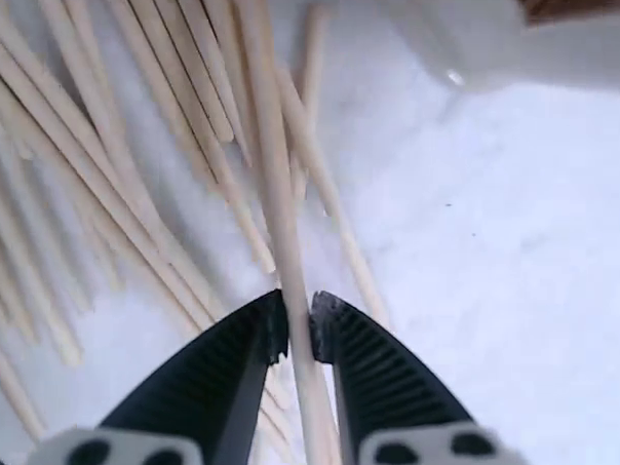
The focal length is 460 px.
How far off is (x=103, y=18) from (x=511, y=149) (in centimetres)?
11.9

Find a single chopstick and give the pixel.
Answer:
(272, 172)

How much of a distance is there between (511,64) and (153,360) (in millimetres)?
145

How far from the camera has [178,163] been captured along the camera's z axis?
0.13m

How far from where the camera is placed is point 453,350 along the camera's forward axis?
0.17 meters

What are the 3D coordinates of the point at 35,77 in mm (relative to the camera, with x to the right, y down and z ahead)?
(-72, -41, 122)

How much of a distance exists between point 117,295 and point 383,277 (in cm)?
8.6

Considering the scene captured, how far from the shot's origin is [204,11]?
11.6cm

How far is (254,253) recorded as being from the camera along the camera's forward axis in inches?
5.64

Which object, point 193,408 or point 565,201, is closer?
point 193,408

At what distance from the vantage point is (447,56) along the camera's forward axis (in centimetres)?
12.7

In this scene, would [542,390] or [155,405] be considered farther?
[542,390]

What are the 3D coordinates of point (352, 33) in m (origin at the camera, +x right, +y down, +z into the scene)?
(0.011, -0.052, 0.122)

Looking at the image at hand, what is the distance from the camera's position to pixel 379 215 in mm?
142

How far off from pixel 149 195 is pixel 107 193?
11 millimetres

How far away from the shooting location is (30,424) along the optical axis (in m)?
0.17

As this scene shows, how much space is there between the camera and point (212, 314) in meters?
0.15

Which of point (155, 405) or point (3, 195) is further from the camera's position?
point (3, 195)
